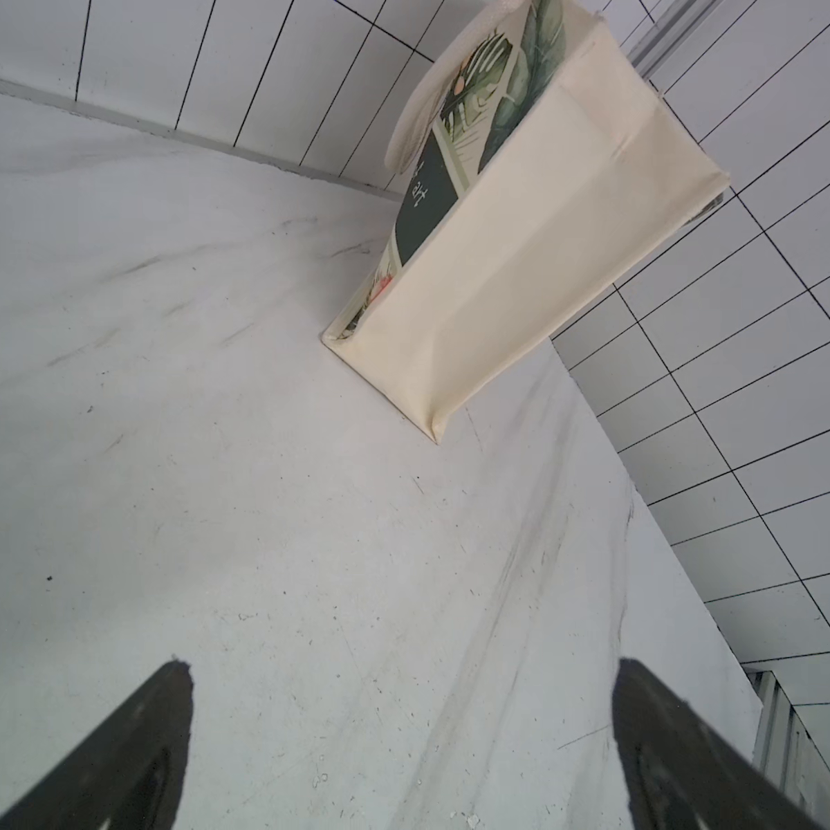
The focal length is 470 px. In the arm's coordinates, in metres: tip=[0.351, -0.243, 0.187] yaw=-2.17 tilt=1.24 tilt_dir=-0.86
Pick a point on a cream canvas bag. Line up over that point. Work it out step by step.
Cream canvas bag: at (561, 174)
Going straight down, the gripper lands at: (157, 754)
Error right in the image ≈ 0.104 m
Error up in the image ≈ 0.271 m
Image right, in the arm's axes = (cos(yaw), sin(yaw)) = (cos(-2.17), sin(-2.17)) = (-0.564, -0.826)
Image up, in the arm's axes = (-sin(yaw), cos(yaw)) = (0.826, -0.564)
Move = error right × image right + error up × image up = 0.104 × (-0.564, -0.826) + 0.271 × (0.826, -0.564) = (0.165, -0.239) m
Goal = tip + move = (0.351, -0.243) + (0.165, -0.239) = (0.516, -0.482) m
Distance to move = √(0.165² + (-0.239)²) = 0.290 m
Lined up already (within 0.02 m)? 0.290 ≥ 0.02, so no
